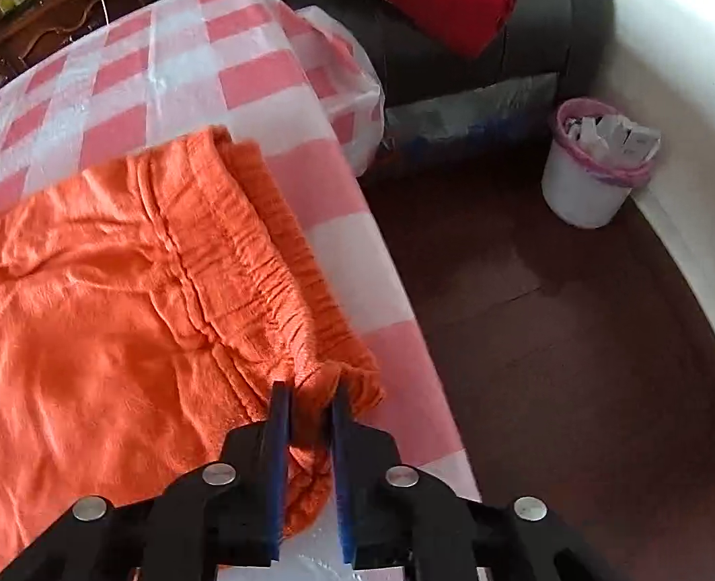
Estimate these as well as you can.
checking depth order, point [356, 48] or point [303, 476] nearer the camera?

point [303, 476]

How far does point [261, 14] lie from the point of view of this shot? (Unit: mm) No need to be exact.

298 millimetres

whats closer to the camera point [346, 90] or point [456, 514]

point [456, 514]

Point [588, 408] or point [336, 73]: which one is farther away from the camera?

point [588, 408]

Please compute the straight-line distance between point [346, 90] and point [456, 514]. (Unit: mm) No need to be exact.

570 millimetres

